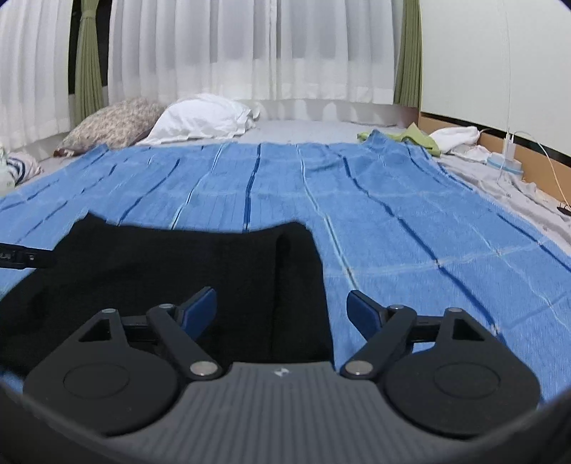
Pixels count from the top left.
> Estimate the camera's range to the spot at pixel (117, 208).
about 15.2 inches
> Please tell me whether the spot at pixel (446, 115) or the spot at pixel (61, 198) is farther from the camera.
the spot at pixel (446, 115)
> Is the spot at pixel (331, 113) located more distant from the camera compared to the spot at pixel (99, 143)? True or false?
true
